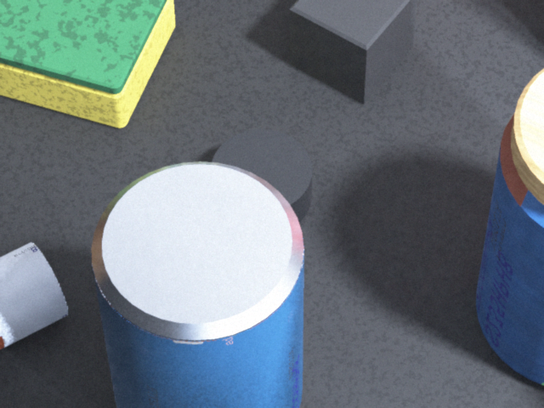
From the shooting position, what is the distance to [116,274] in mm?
611

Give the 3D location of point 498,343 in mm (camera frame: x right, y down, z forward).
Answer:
(89, 55, 704)

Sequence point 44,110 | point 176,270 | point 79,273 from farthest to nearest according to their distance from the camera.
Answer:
1. point 44,110
2. point 79,273
3. point 176,270

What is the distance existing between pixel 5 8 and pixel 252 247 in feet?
0.732

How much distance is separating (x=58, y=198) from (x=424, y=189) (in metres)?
0.157

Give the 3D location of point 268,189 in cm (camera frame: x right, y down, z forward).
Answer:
(-0.1, -0.5, 63.0)

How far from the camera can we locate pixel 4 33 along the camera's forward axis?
77.4cm

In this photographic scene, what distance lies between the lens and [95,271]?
2.020 ft

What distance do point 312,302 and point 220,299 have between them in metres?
0.132

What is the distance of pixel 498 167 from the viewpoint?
644 millimetres

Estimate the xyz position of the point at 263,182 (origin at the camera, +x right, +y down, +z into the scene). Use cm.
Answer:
(-0.3, -0.8, 63.4)

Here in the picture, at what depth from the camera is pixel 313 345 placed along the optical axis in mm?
721

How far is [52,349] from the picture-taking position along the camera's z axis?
721 millimetres

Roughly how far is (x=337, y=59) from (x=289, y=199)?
74mm

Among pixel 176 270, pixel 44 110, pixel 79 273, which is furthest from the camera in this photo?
pixel 44 110

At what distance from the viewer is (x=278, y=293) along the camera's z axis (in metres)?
0.608

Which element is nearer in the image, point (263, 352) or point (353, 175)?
point (263, 352)

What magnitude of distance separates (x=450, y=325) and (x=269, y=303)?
0.141m

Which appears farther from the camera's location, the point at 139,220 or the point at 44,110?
the point at 44,110

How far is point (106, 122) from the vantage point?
0.781 metres

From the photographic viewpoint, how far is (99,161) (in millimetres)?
773

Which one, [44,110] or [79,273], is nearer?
[79,273]

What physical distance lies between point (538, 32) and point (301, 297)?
237 mm
